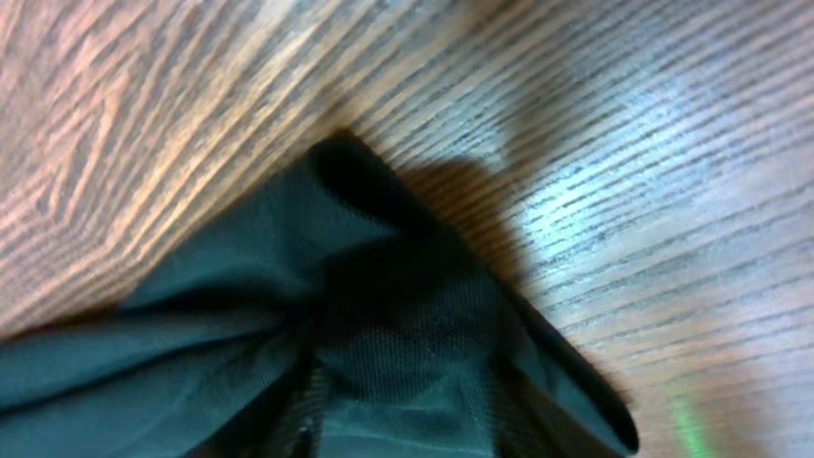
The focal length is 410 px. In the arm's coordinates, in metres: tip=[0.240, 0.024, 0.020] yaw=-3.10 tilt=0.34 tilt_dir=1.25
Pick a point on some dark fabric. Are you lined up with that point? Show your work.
Dark fabric: at (369, 325)
Where the gripper would land: (403, 372)
Error right in the image: about -0.010 m
Error up in the image: about 0.007 m
Image right, in the arm's axes = (cos(yaw), sin(yaw)) = (cos(-3.10), sin(-3.10)) = (-0.999, -0.042)
Image up, in the arm's axes = (-sin(yaw), cos(yaw)) = (0.042, -0.999)
Move = error right * image right + error up * image up = -0.010 * (-0.999, -0.042) + 0.007 * (0.042, -0.999) = (0.010, -0.007) m
Goal = tip + move = (0.240, 0.024) + (0.010, -0.007) = (0.250, 0.017) m
Distance to move = sqrt(0.010^2 + (-0.007)^2) = 0.012 m
Lined up (within 0.02 m)? 0.012 < 0.02, so yes
